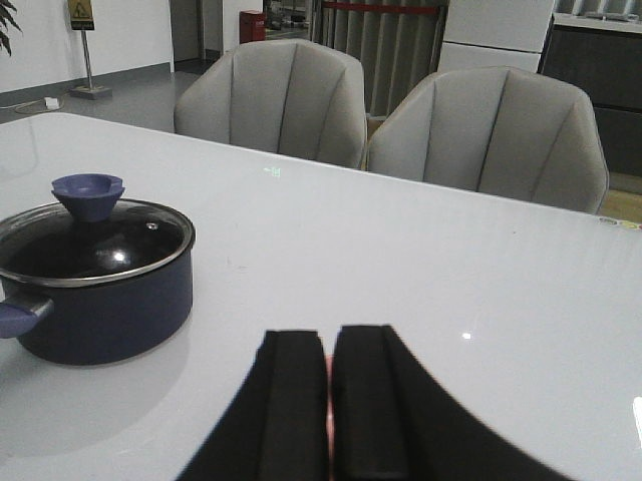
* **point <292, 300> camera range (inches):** 20.6
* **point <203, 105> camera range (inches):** 44.8
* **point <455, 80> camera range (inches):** 41.0
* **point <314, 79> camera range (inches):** 44.2
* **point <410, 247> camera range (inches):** 25.3
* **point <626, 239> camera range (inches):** 27.3
